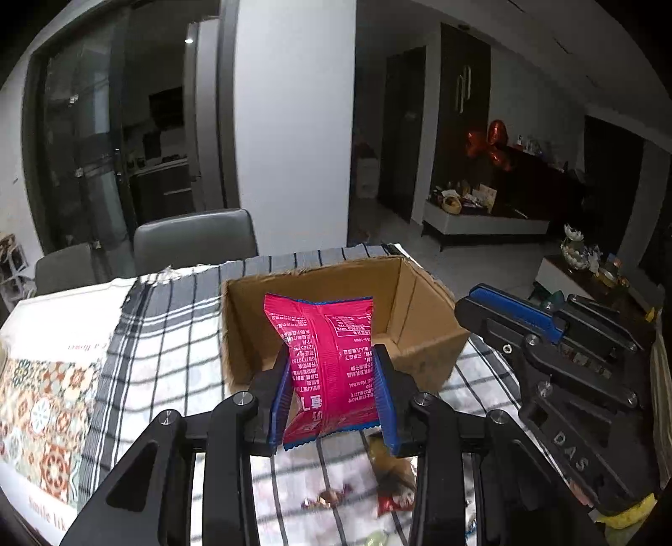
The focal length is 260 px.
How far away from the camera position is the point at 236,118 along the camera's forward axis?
3.214 feet

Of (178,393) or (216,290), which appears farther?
(216,290)

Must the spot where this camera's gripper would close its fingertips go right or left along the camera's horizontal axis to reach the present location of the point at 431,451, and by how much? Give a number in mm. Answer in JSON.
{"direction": "right", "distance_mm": 26}

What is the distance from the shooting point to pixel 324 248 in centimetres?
153.5

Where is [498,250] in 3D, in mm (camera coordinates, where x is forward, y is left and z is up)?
(2361, -1782, 376)

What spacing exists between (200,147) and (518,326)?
1576 mm

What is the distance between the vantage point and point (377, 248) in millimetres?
673

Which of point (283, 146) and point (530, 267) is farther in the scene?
point (530, 267)

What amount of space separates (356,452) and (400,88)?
3365mm

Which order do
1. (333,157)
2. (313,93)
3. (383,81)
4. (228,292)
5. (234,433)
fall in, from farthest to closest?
(383,81), (333,157), (313,93), (228,292), (234,433)

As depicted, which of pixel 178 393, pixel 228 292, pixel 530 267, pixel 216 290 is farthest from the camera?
pixel 530 267

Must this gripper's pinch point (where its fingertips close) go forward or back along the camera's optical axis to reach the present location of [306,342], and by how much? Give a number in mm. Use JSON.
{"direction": "back", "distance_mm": 28}

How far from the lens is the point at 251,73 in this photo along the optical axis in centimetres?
86.1

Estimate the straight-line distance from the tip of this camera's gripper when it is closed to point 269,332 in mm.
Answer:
217

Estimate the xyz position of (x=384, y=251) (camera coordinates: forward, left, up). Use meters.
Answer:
(0.661, -0.134, 0.090)

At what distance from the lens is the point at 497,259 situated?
220.2 cm

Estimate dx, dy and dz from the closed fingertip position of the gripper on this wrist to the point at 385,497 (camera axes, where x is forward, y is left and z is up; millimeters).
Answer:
(70, -56, -187)

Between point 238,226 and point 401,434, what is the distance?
0.652m

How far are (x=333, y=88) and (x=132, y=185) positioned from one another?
113.89 inches

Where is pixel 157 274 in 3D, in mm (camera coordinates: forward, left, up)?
(548, 446, 28)

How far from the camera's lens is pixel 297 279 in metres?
0.298

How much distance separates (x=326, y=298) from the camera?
327 mm

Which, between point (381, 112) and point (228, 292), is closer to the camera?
point (228, 292)

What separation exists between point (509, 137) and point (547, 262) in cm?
165.8

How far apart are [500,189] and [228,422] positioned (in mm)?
3079

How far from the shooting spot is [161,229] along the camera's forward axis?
578 millimetres

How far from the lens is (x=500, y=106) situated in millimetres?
1818
